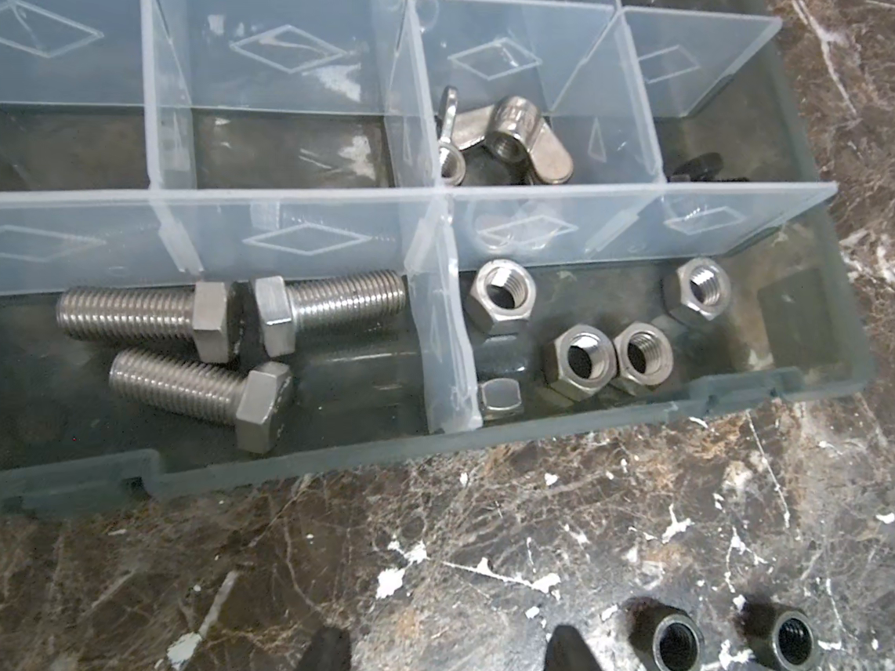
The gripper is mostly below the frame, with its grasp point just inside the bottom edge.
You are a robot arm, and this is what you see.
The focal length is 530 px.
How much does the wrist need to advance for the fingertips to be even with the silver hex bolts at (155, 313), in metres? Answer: 0.088 metres
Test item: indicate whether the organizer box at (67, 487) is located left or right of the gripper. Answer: left
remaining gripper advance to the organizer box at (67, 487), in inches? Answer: 1.3 inches
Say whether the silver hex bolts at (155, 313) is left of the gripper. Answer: yes
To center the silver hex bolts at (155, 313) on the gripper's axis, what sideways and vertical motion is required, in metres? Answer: left by 0.086 metres and up by 0.027 metres
